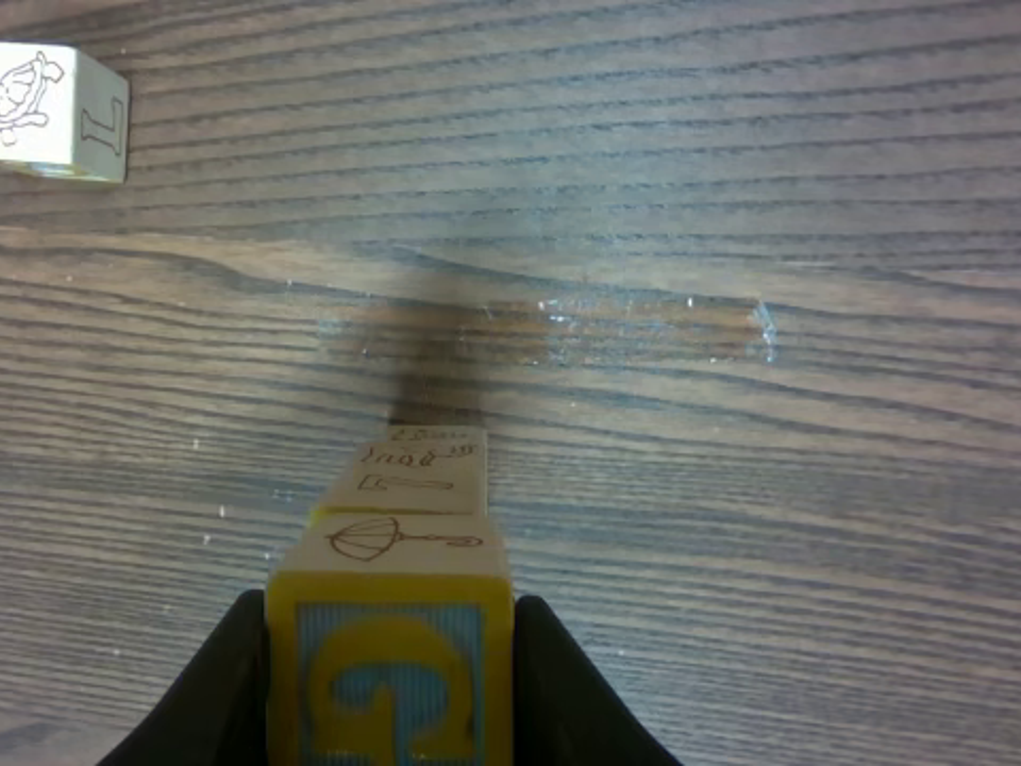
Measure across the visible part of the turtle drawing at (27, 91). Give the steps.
Physical size ~ 2.5 cm
Opposite edges: (2, 141), (45, 58)
Apparent size = sqrt((45 - 2)**2 + (141 - 58)**2) = 93 px
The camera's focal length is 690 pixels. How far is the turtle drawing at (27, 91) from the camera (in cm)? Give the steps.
Distance from the camera = focal length * physical size / apparent size = 690 * 2.5 / 93 = 18.5 cm
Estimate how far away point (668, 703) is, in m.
0.207
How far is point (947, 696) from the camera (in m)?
0.197
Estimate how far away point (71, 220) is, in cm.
21.3
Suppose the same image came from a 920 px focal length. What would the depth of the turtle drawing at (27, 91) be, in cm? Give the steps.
Distance from the camera = focal length * physical size / apparent size = 920 * 2.5 / 93 = 24.7 cm
